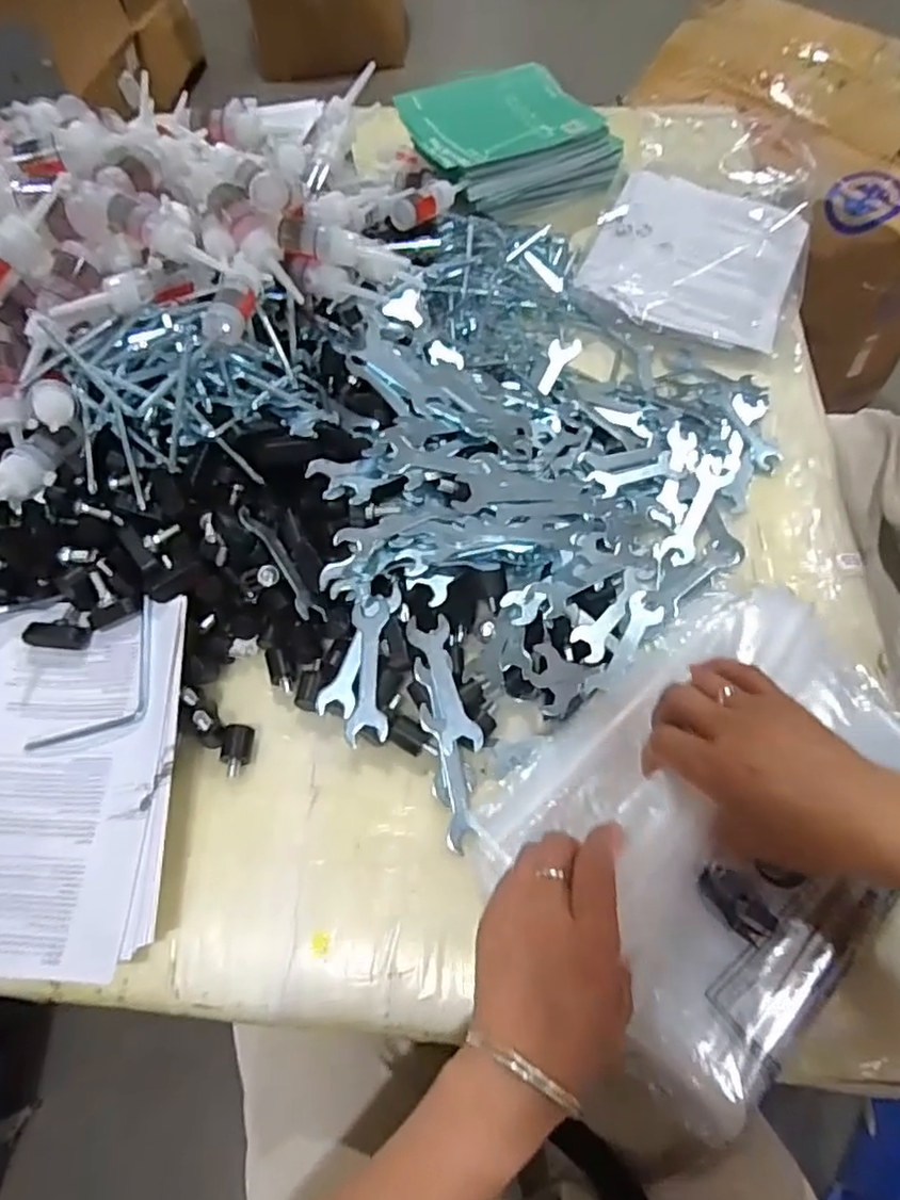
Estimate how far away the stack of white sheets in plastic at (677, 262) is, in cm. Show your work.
Edges: (597, 228), (790, 287)
Actual span ≈ 19.6 cm
Span in the image = √((790 − 597)² + (287 − 228)²) = 202 px
Focal length ≈ 690 px
Distance from the camera = focal length × actual span / span in the image = 690 × 19.6 / 202 = 67.0 cm
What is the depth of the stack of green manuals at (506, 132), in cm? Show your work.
Edges: (428, 164), (599, 113)
Actual span ≈ 19.4 cm
Span in the image = √((599 − 428)² + (164 − 113)²) = 178 px
Distance from the camera = focal length × actual span / span in the image = 690 × 19.4 / 178 = 75.2 cm
